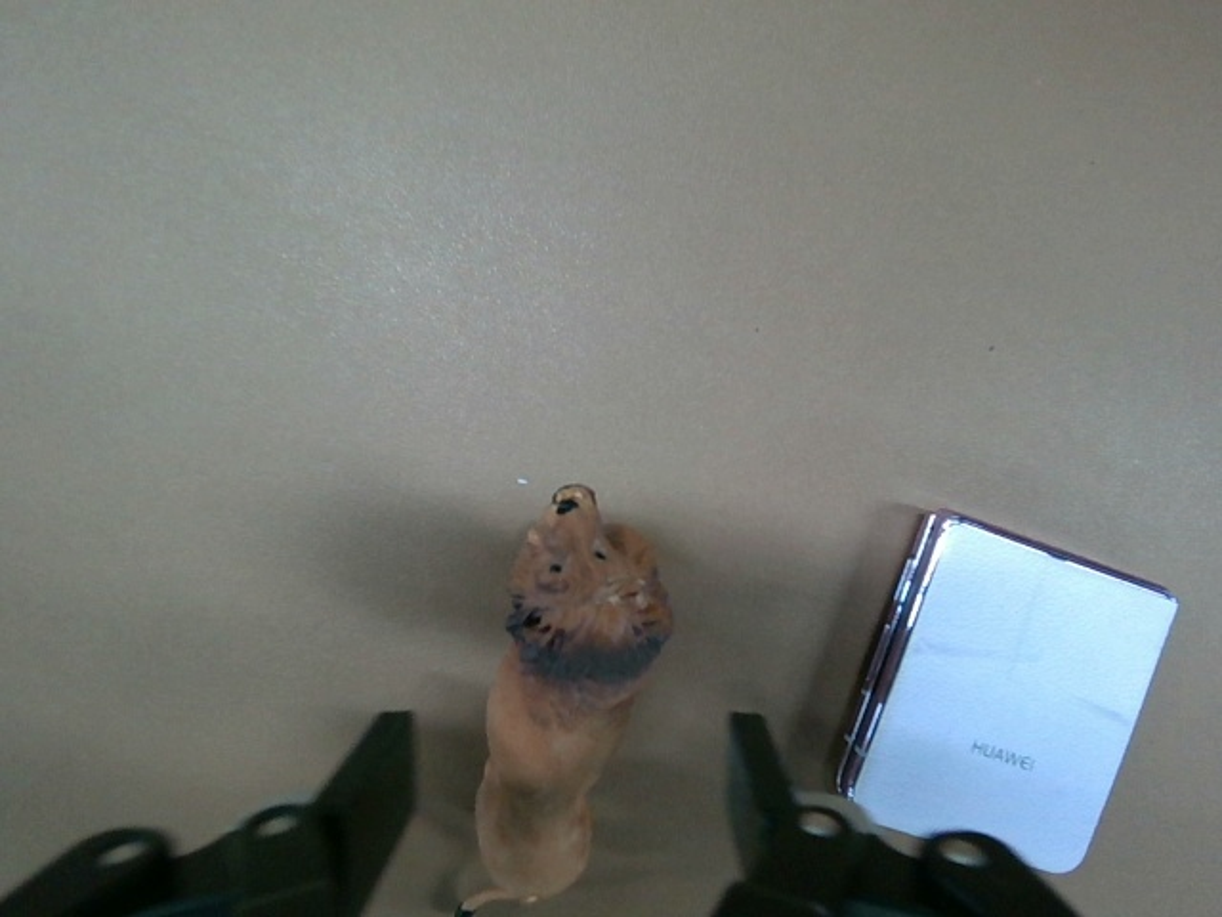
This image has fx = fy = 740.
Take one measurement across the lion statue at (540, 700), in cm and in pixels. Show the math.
Physical span ~ 3.1 cm
Edges: (488, 691), (629, 717)
Span in pixels = sqrt((629 - 488)**2 + (717 - 691)**2) = 143 px
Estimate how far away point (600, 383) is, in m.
0.20
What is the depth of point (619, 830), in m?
0.21
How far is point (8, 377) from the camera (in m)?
0.19
